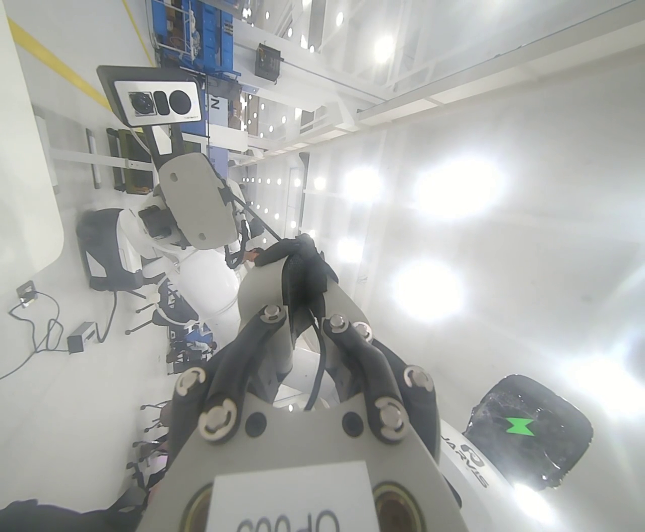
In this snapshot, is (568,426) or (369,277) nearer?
(568,426)

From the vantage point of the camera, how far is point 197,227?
152 millimetres

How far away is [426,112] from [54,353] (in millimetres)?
5687

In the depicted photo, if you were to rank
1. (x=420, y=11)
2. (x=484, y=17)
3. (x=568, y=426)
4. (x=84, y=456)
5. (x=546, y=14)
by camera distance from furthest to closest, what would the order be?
1. (x=420, y=11)
2. (x=484, y=17)
3. (x=546, y=14)
4. (x=84, y=456)
5. (x=568, y=426)

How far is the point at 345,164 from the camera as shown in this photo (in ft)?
17.841

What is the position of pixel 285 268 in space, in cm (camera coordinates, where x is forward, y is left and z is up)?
(12.1, 1.3, -0.2)

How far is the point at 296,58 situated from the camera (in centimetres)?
444.7

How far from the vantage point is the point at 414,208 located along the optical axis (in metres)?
4.106

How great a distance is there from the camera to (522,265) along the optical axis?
288.1 cm

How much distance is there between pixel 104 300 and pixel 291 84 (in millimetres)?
5113

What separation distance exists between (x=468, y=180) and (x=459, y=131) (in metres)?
0.890

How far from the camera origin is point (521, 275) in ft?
9.450

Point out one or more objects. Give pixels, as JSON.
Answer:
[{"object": "strand", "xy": [259, 217]}]

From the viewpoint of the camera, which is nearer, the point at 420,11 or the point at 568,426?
the point at 568,426

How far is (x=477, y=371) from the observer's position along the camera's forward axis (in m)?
3.193

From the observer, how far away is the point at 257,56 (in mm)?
4275

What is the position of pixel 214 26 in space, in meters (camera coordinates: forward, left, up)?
(3.861, 1.640, 4.084)

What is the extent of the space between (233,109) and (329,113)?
221.5 cm
